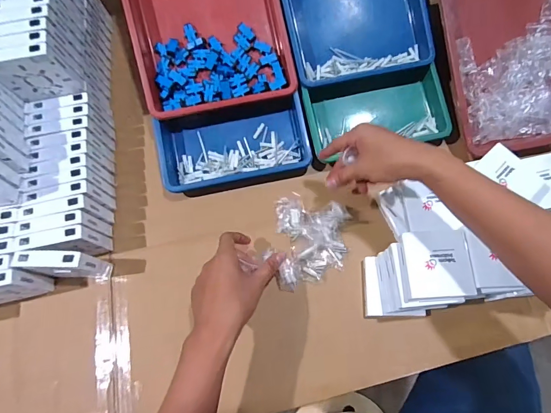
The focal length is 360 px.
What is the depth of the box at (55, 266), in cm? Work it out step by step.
Edges: (10, 262), (111, 266)
Actual size ≈ 14.2 cm
Size in pixels = sqrt((111 - 10)^2 + (266 - 262)^2) = 101 px
Distance from the camera = focal length * actual size / size in pixels = 360 * 14.2 / 101 = 50.6 cm
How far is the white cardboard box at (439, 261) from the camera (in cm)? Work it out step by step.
Edges: (404, 266), (471, 266)
Actual size ≈ 8.7 cm
Size in pixels = 471 - 404 = 67 px
Distance from the camera = focal length * actual size / size in pixels = 360 * 8.7 / 67 = 46.7 cm
